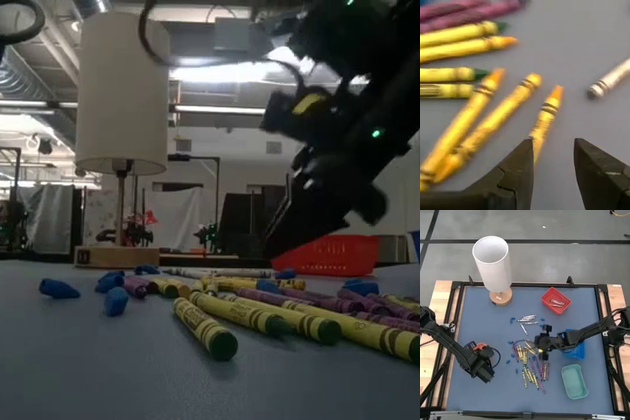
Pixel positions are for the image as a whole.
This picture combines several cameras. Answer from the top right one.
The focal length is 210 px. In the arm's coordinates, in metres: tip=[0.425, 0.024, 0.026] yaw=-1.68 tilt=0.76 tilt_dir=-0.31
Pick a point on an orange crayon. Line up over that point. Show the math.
Orange crayon: pixel (546, 117)
Where the gripper would land: (542, 161)
Offset right in the image ≈ 0.001 m
Offset up in the image ≈ 0.027 m
Image right, in the arm's axes = (cos(yaw), sin(yaw)) = (cos(-1.68), sin(-1.68)) = (-0.109, -0.994)
Image up, in the arm's axes = (-sin(yaw), cos(yaw)) = (0.994, -0.109)
Move = offset right × image right + offset up × image up = 0.001 × (-0.109, -0.994) + 0.027 × (0.994, -0.109) = (0.027, -0.004) m
New position = tip + move = (0.425, 0.024) + (0.027, -0.004) = (0.452, 0.020) m
Length of the move = √(0.027² + (-0.004)²) = 0.027 m
Already lined up (within 0.02 m)? 0.027 ≥ 0.02, so no
